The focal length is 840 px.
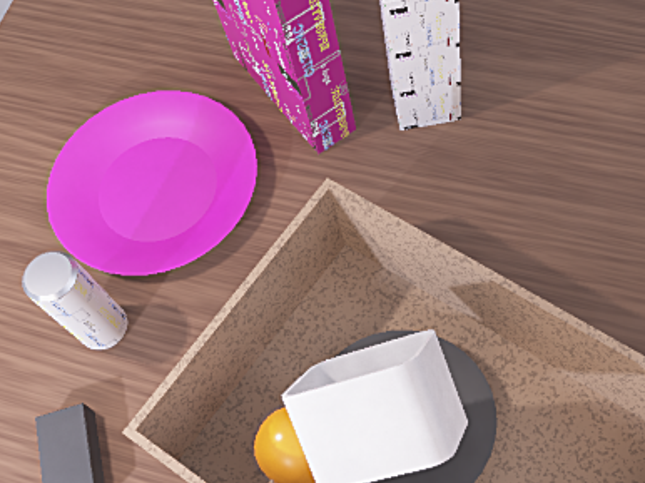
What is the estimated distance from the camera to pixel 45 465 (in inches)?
32.33

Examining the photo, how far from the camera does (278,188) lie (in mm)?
964

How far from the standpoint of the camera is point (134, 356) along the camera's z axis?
0.894m

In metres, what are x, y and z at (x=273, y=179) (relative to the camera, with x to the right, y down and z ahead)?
(-0.055, -0.070, 0.971)

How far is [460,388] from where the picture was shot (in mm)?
806

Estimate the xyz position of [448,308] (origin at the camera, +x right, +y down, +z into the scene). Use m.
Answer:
(0.130, 0.069, 0.859)

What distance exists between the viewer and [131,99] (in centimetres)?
102.5

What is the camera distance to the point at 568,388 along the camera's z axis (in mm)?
799

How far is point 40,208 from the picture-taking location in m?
1.002

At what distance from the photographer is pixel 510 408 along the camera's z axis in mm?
799

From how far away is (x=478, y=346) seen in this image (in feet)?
2.736

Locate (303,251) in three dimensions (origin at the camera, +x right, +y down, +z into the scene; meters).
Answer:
(-0.018, 0.010, 0.832)
